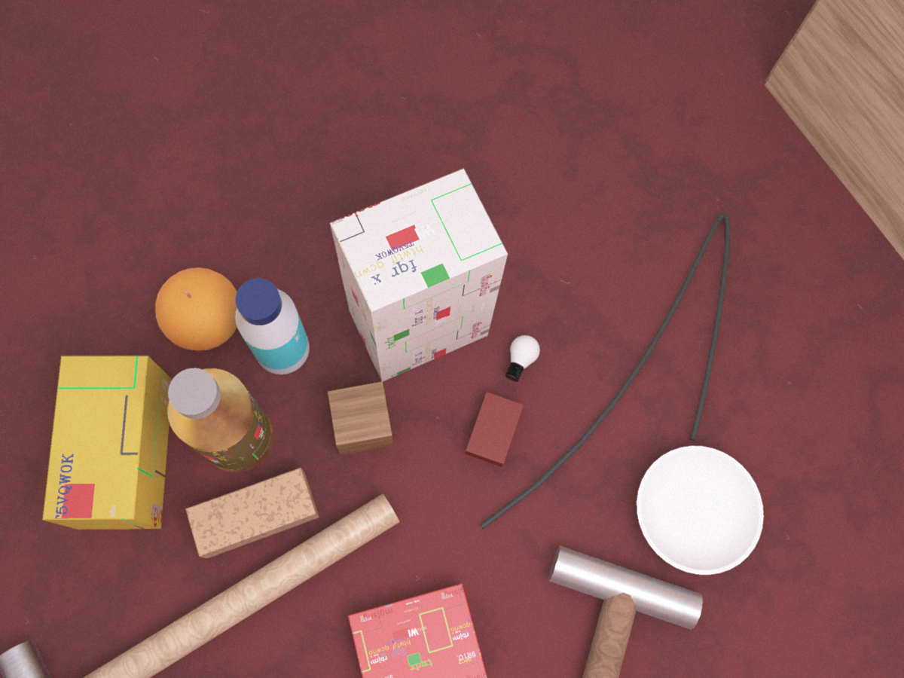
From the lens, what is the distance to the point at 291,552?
2.249 ft

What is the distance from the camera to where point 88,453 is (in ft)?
2.132

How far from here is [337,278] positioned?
77.0 cm

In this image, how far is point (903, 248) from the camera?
2.579ft

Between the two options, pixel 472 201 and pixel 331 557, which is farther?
pixel 331 557

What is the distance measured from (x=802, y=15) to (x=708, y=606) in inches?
21.34

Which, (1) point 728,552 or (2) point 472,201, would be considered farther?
(1) point 728,552

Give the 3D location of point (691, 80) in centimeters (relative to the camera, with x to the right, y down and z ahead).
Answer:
(21.6, -23.3, 83.7)

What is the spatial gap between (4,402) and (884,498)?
2.288ft

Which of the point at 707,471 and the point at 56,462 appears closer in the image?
the point at 56,462

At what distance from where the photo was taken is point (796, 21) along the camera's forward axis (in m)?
0.858

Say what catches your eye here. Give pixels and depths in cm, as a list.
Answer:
- bowl (700, 510): 72.1 cm
- block (360, 418): 69.4 cm

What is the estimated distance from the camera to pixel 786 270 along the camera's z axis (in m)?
0.786

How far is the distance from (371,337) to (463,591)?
0.197 metres

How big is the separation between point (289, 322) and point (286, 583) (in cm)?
19.1

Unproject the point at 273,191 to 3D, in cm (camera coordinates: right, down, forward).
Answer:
(-15.2, -12.5, 79.1)

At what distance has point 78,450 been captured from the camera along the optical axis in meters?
0.650

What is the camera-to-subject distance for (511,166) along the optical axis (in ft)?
2.642
